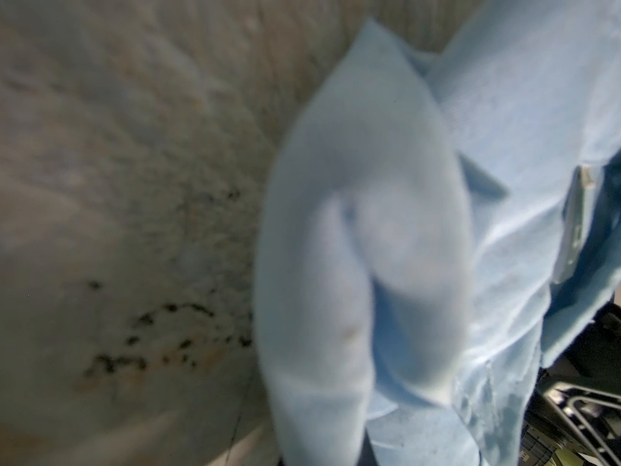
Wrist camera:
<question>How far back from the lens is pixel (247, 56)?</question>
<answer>4.4 centimetres</answer>
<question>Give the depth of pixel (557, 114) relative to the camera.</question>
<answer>5.8 centimetres</answer>
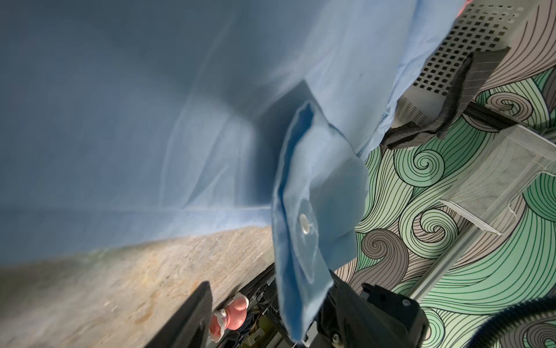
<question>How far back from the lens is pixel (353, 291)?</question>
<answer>8.3 centimetres</answer>
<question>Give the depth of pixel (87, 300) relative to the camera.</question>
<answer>7.8 centimetres</answer>
